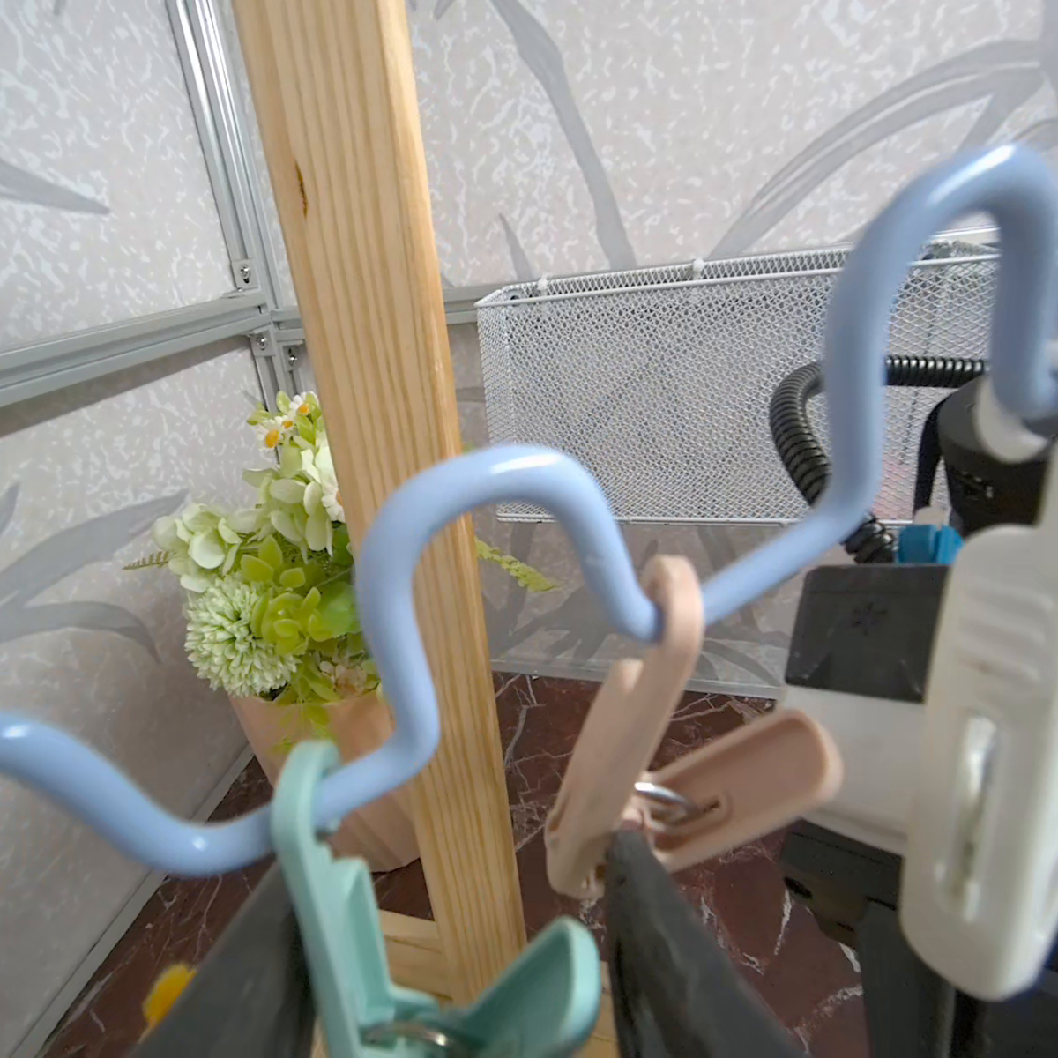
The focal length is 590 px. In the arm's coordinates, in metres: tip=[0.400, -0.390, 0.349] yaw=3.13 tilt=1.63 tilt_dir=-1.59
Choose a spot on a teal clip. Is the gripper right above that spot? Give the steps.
Teal clip: at (346, 908)
Going straight down, the gripper lands at: (465, 861)
Error right in the picture ~ -0.015 m
Error up in the picture ~ -0.013 m
Picture right, in the arm's axes = (cos(yaw), sin(yaw)) = (cos(3.13), sin(3.13)) = (-1.000, 0.012)
Picture up, in the arm's axes = (-sin(yaw), cos(yaw)) = (-0.012, -1.000)
Move = error right * picture right + error up * picture up = -0.015 * (-1.000, 0.012) + (-0.013) * (-0.012, -1.000) = (0.015, 0.013) m
New position = tip + move = (0.400, -0.390) + (0.015, 0.013) = (0.415, -0.377) m
Distance to move = sqrt(0.015**2 + 0.013**2) = 0.01985 m
Lined up (within 0.02 m)? 0.01985 < 0.02, so yes
